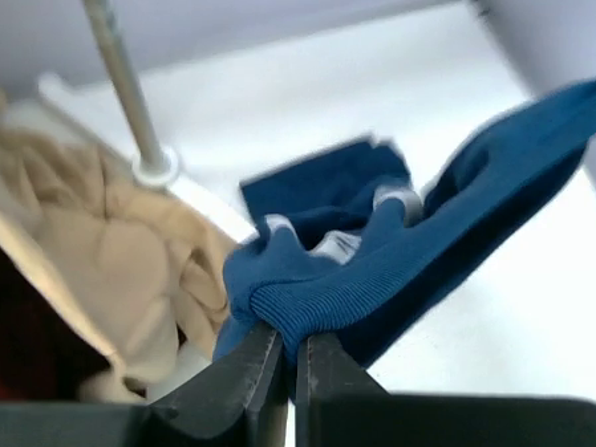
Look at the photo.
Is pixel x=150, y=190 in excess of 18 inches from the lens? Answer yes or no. yes
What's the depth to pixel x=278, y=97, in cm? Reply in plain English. Pixel x=278, y=97 has a depth from the camera of 72.1 centimetres.
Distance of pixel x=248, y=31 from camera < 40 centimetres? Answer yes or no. no
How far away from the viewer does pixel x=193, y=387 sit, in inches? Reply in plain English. The range from the camera to pixel x=193, y=387 is 3.4 inches.
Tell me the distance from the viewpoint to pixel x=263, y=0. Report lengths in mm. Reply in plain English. Looking through the camera, pixel x=263, y=0 is about 717 millimetres away.
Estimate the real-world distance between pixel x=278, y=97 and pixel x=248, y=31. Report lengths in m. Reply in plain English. Going straight from pixel x=278, y=97 to pixel x=248, y=31 covers 0.113 metres.
